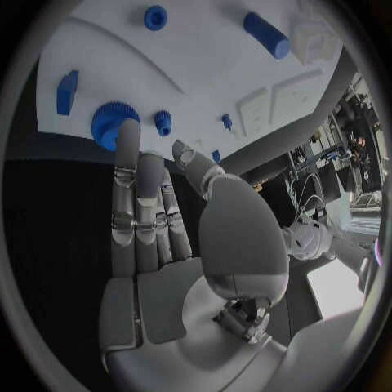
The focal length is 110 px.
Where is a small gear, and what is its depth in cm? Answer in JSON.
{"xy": [162, 123], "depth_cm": 11.4}
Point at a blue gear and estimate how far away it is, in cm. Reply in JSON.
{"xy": [113, 123], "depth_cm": 8.6}
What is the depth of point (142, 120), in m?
0.118
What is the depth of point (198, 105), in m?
0.126
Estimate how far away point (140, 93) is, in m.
0.086
